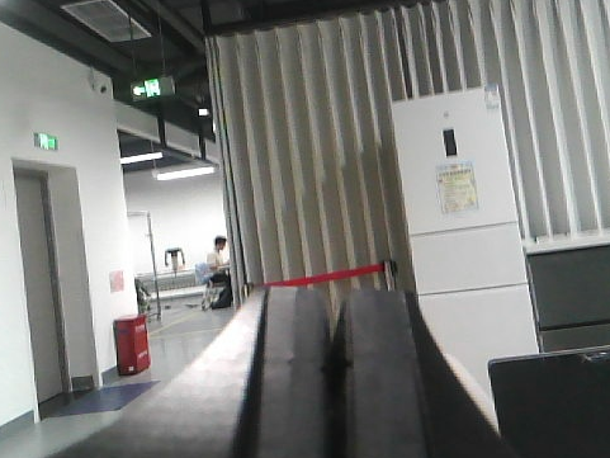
> Distance of pixel (505, 297) from the lens in meters?
Looks like 3.34m.
> Distance of pixel (379, 47) from the lens in meters?
Looks like 4.19m.
> Distance of pixel (265, 329) from the lens in meters?
Looks like 0.10m.
> Distance of pixel (482, 310) from the lens in meters?
Looks like 3.36m.
> Distance of pixel (268, 426) from the lens in meters?
Looks like 0.08m.
